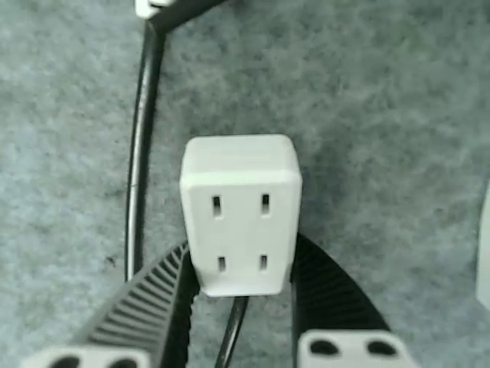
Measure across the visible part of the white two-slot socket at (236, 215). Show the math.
Real size: about 2.9 cm
Edge pixels: (184, 217), (297, 213)
Size in pixels = sqrt((297 - 184)^2 + (217 - 213)^2) = 113 px
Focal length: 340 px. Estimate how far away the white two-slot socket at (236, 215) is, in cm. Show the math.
Distance = focal length * real size / size in pixels = 340 * 2.9 / 113 = 8.7 cm
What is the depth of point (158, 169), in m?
0.099
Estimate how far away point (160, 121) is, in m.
0.093
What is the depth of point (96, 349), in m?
0.073
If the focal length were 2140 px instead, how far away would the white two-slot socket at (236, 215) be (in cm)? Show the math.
Distance = focal length * real size / size in pixels = 2140 * 2.9 / 113 = 54.9 cm
